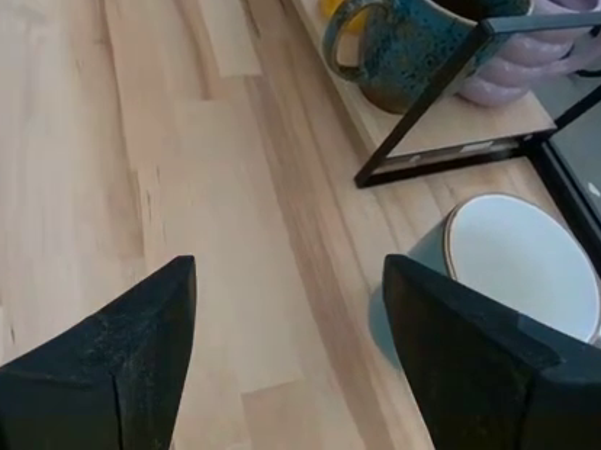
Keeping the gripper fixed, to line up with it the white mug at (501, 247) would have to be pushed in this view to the left.
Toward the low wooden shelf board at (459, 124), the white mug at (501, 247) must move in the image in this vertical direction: up.
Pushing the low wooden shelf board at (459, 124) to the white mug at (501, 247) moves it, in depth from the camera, closer
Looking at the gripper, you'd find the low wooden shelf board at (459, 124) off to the right in this shot.
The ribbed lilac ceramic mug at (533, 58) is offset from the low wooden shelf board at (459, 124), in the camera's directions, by 4.2cm right, 4.6cm up and 3.9cm back.
